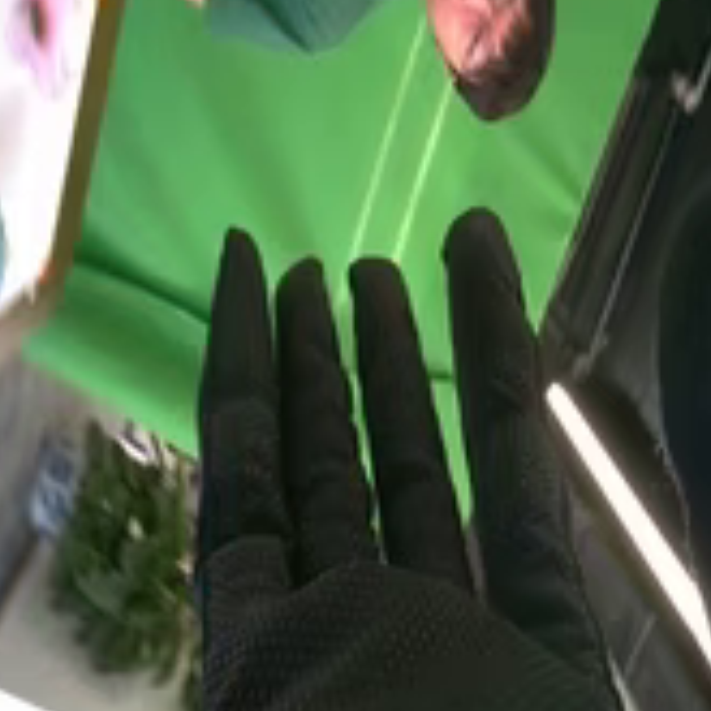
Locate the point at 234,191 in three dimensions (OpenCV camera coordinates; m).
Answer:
(-0.336, -0.259, 1.388)

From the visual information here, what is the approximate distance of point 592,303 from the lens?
285.8 centimetres

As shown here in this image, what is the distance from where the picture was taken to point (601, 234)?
114.19 inches

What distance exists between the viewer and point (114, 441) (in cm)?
299.7

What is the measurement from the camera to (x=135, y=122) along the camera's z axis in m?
1.358

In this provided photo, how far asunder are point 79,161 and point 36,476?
114.55 inches

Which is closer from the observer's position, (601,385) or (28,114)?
(28,114)

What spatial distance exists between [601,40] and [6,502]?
2.883m

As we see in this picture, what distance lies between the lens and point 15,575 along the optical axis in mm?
2852

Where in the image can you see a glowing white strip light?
(644, 536)

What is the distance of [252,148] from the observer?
137.6 centimetres

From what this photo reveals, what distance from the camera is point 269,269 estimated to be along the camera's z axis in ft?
4.691

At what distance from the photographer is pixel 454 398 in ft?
5.276

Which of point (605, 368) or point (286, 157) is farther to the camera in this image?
point (605, 368)

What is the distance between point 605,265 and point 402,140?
1934 mm

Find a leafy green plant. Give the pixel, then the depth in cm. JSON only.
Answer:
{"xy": [127, 553], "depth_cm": 281.1}

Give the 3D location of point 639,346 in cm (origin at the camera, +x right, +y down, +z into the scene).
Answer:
(151.7, -2.5, 249.0)

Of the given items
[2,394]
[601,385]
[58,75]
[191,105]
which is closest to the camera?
[58,75]

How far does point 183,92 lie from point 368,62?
0.510m
